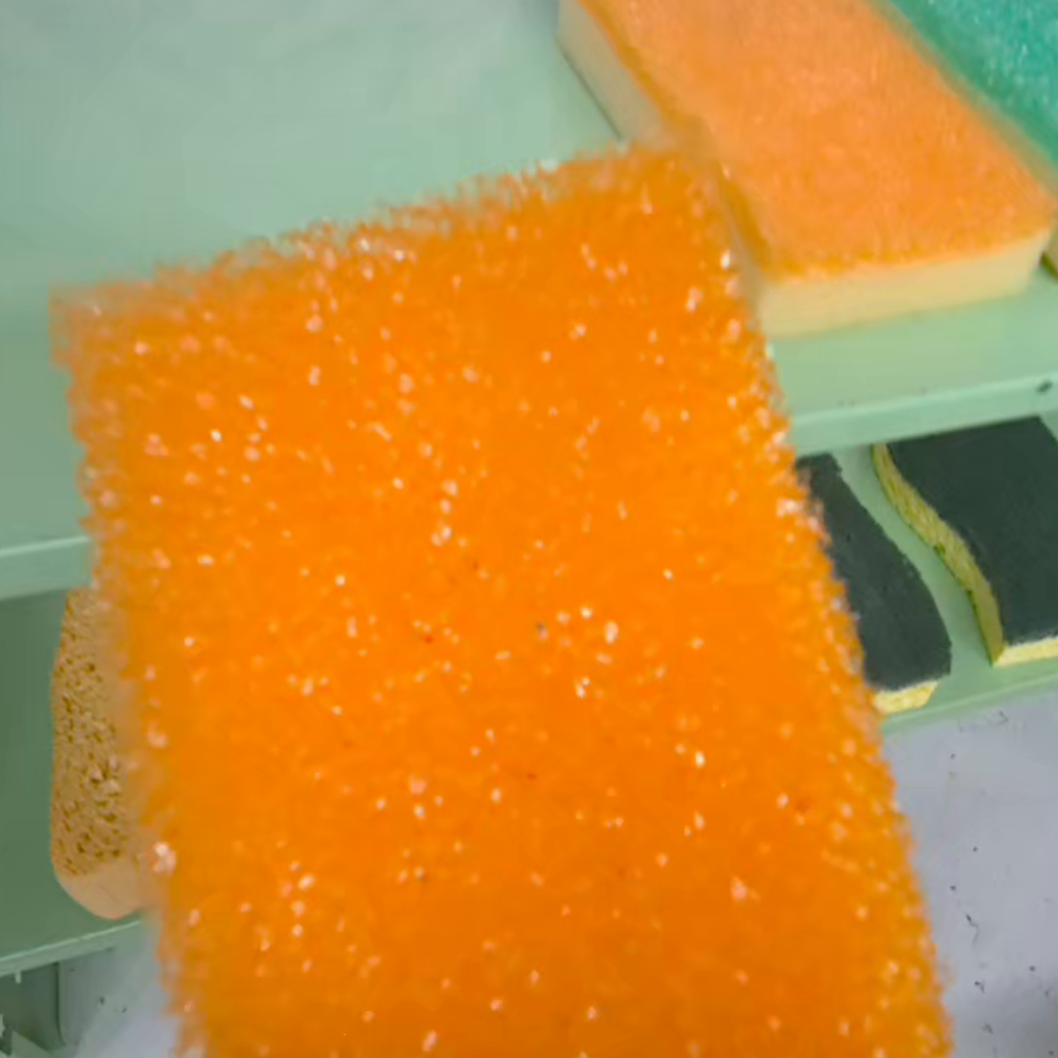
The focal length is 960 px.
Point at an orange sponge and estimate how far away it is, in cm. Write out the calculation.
Pixel: (502, 709)
Opposite edges: (162, 932), (894, 797)
Apparent size = sqrt((894 - 162)**2 + (932 - 797)**2) = 744 px
Physical size ~ 6.5 cm
Depth = focal length * physical size / apparent size = 960 * 6.5 / 744 = 8.4 cm
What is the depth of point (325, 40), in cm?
23.8
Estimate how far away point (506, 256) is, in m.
0.09
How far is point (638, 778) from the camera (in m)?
0.08
